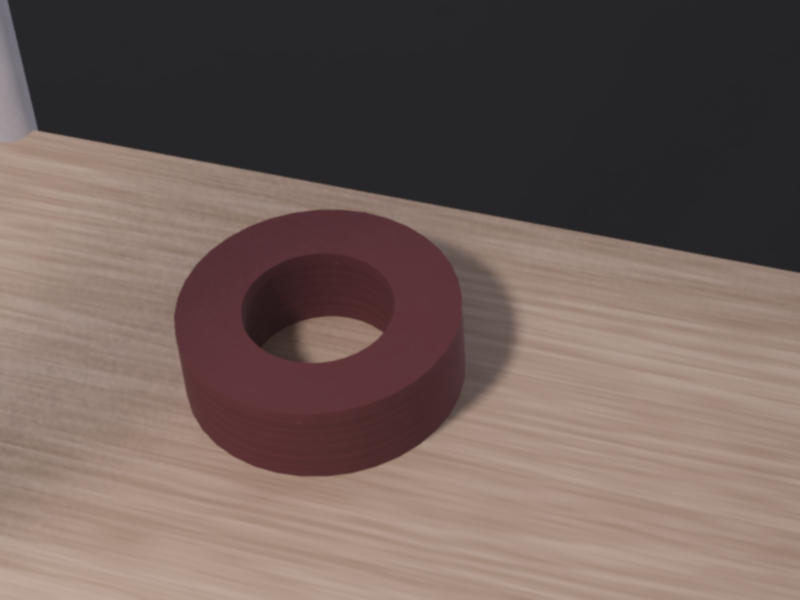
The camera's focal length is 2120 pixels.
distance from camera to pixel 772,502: 0.42 m.
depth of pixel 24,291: 0.47 m.
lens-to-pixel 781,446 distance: 0.43 m.
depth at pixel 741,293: 0.46 m.
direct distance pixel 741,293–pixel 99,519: 0.15 m.
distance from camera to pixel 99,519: 0.43 m.
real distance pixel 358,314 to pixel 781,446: 0.10 m.
